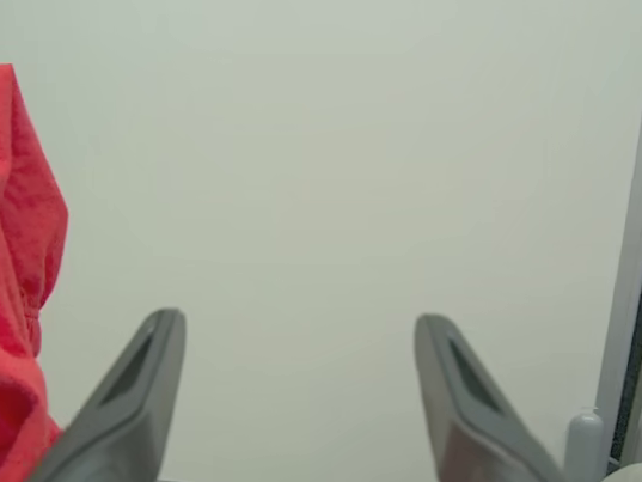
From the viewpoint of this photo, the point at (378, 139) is 68 cm away.
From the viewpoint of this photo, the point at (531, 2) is 62 cm away.
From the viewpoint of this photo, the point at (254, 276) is 73 cm away.
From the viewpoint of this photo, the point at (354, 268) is 71 cm away.
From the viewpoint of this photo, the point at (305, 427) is 77 cm away.
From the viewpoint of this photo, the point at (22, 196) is 20 cm away.
